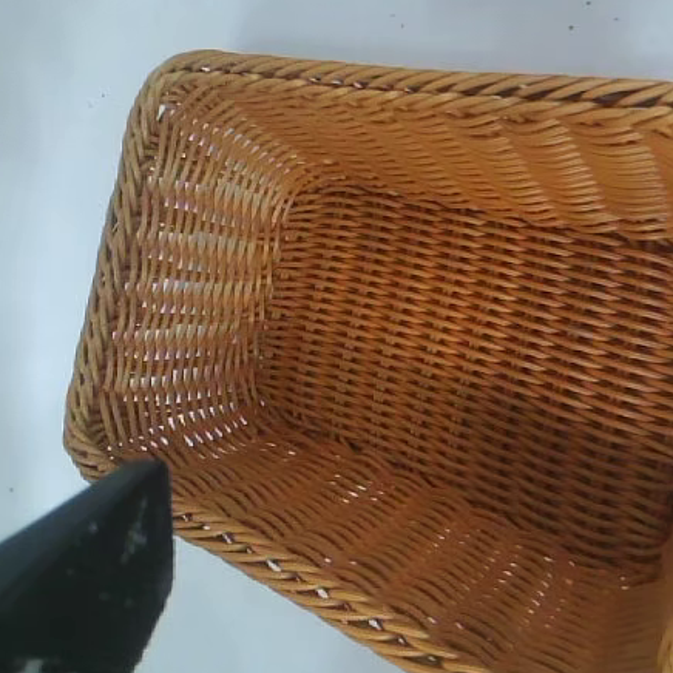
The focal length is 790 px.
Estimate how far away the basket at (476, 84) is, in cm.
24.3
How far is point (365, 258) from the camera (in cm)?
37.1
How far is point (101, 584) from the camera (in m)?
0.099
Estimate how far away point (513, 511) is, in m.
0.315
